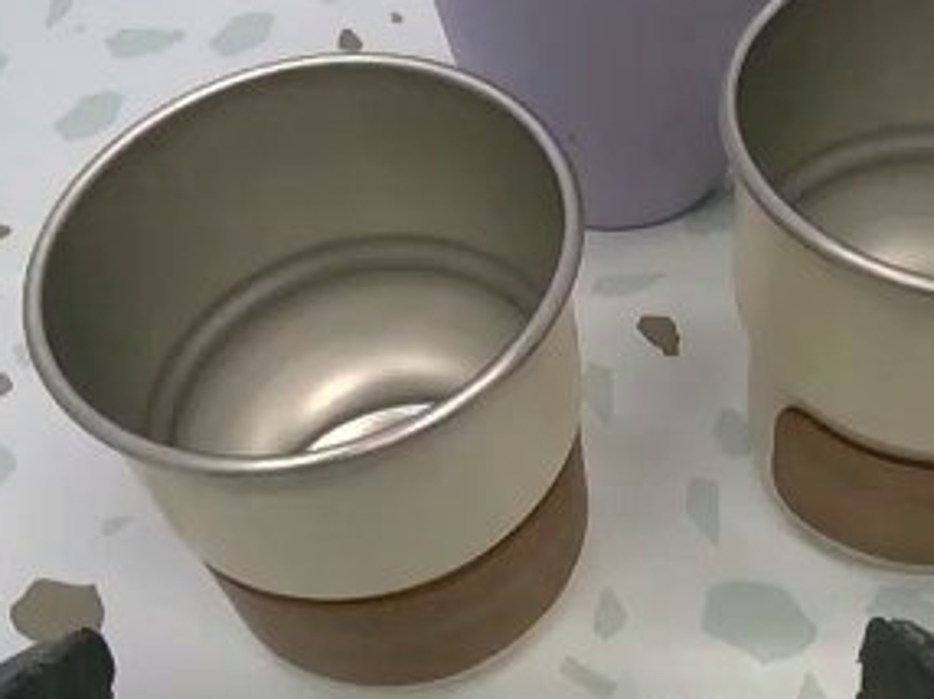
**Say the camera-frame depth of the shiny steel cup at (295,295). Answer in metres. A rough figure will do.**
about 0.23 metres

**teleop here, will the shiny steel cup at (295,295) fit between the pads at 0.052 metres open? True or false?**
false

